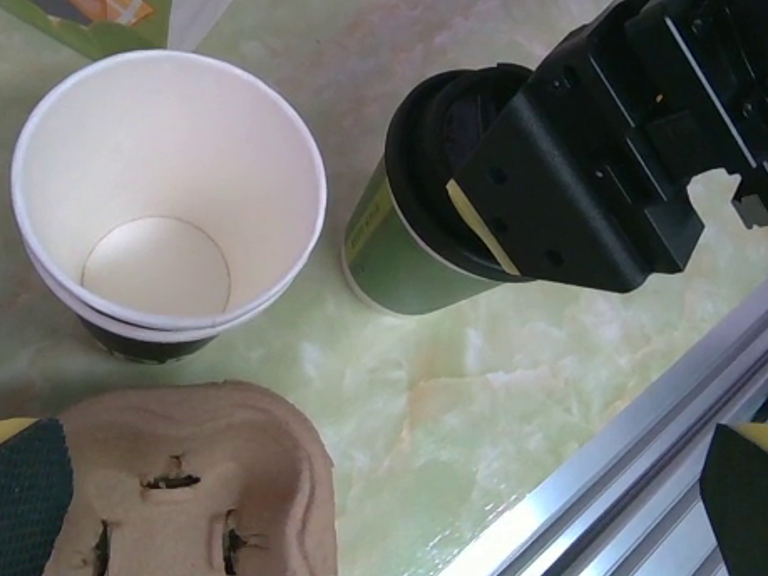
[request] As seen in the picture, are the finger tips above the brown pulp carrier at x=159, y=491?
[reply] Yes.
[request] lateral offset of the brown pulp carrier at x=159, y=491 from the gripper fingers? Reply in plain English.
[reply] About 0.085 m to the left, I think.
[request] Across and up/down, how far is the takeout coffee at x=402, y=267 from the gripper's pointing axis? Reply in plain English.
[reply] Move 0.007 m to the right and 0.083 m down.
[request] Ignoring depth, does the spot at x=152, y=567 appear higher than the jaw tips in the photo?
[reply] No.
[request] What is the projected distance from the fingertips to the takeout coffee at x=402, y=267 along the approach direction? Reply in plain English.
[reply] Roughly 0.158 m ahead of the tips.
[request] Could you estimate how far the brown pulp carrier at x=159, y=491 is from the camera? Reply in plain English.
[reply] It's about 0.247 m away.
